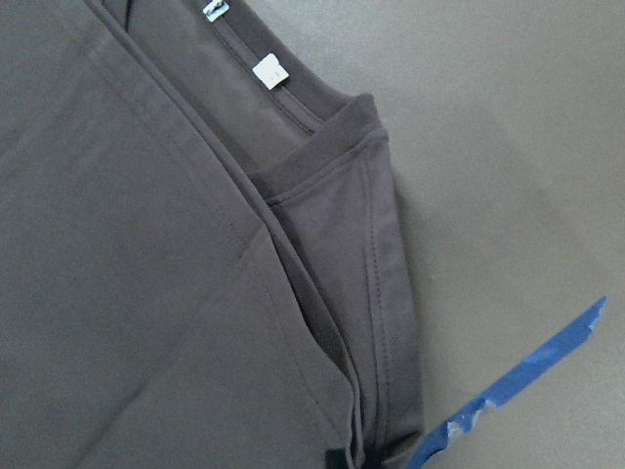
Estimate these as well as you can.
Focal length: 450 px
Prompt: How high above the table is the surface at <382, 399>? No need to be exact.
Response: It's 19 mm up.

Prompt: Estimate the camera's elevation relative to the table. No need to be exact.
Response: It's 229 mm up.

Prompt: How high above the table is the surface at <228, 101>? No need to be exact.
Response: Its height is 0 mm.

